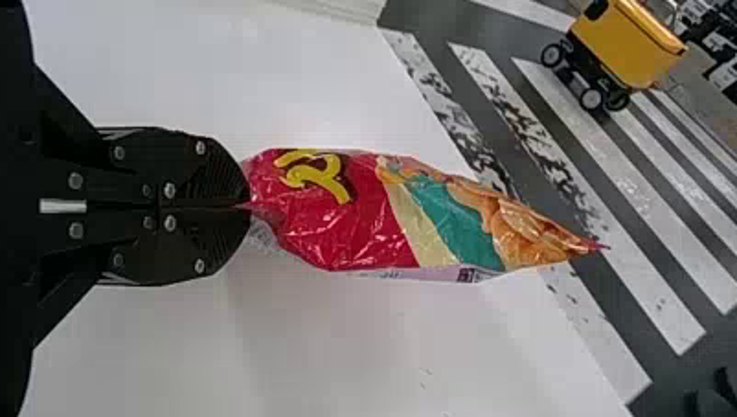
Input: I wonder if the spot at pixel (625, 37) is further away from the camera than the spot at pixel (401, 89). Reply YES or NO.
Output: YES.
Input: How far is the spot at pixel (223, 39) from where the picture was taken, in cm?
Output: 47.0
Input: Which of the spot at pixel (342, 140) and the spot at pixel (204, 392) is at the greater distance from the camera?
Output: spot at pixel (342, 140)
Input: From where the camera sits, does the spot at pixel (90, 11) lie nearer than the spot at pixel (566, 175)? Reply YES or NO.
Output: YES.
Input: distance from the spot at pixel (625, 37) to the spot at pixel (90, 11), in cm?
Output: 357.0
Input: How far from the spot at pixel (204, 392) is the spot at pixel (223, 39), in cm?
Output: 39.0
